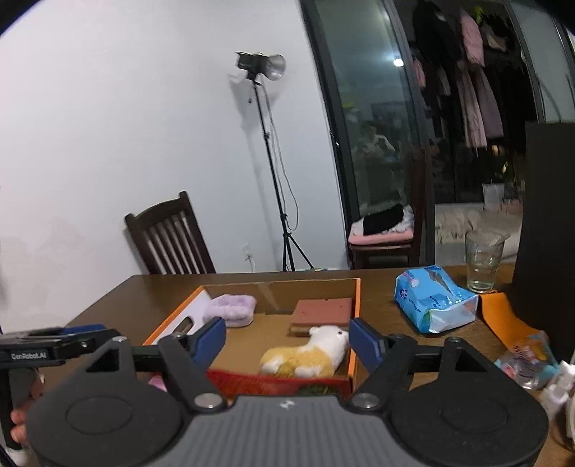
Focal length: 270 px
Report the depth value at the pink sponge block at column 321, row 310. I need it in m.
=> 0.437 m
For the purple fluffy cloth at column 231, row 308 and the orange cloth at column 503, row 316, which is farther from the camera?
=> the purple fluffy cloth
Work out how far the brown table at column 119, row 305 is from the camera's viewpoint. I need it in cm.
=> 68.9 cm
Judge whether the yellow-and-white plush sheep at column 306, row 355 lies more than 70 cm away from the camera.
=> no
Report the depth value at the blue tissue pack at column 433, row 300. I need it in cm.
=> 36.3 cm
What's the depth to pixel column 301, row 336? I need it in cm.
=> 42.9 cm
